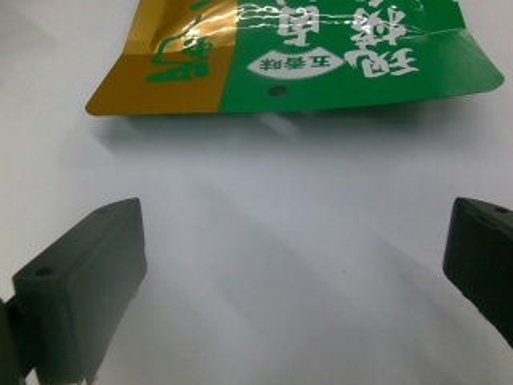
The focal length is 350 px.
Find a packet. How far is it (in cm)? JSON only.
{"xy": [222, 55], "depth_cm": 16.2}
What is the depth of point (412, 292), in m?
0.115
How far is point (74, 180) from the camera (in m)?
0.148
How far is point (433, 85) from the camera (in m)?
0.134
